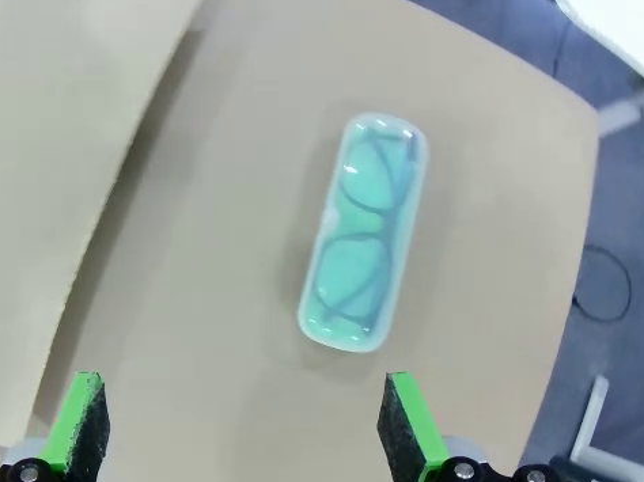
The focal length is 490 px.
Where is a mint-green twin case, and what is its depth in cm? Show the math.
Pixel: (352, 288)
Edge pixels: (321, 221), (409, 243)
Size in the image = sqrt((409 - 321)**2 + (243 - 221)**2) = 91 px
True size ~ 6.1 cm
Depth = focal length * true size / size in the image = 490 * 6.1 / 91 = 32.8 cm
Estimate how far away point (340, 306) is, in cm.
31.0
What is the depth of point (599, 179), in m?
1.290
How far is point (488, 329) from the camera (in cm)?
33.8
